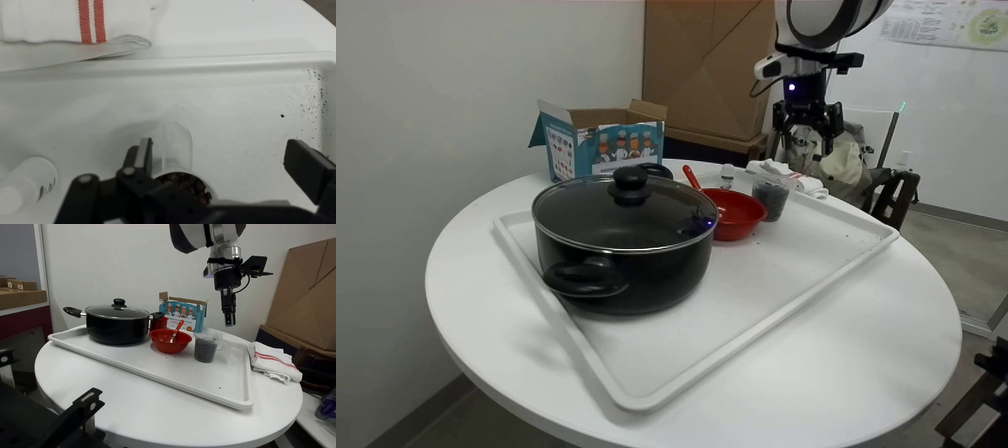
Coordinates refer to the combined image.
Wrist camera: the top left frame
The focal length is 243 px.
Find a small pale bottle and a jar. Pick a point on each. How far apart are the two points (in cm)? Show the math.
Small pale bottle: at (25, 185), depth: about 22.0 cm
Jar: at (191, 185), depth: about 22.7 cm
Gap in the image plane: about 15.1 cm
Depth gap = 22.7 - 22.0 = 0.7 cm
Total distance = sqrt(gap in the image plane^2 + depth gap^2) = sqrt(15.1^2 + 0.7^2) = 15.1 cm
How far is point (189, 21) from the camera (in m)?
0.307
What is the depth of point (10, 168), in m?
0.274
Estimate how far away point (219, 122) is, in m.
0.301
